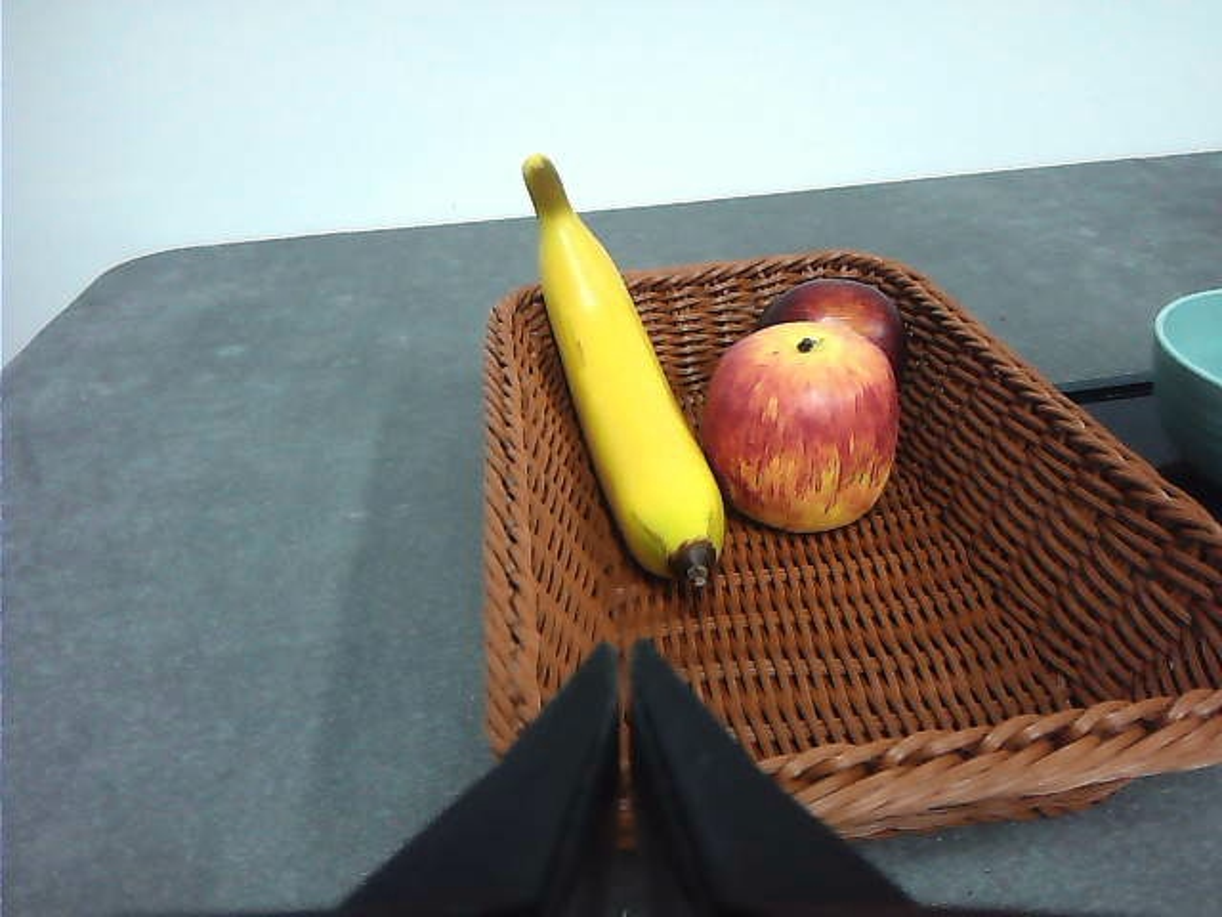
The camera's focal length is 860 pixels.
Could you tell me the width of the red-yellow apple at pixel [799, 425] (cm)? Roughly is fine. Say it as you would aloud.

seven centimetres

As seen in the photo, which lies farther from the camera: the bowl at pixel [1190, 323] or the red-yellow apple at pixel [799, 425]?

the bowl

I want to know how far the yellow banana at pixel [659, 486] is from the camera. (Unit: cm) Roughly is fine. Say it as you would aloud.

twenty-eight centimetres

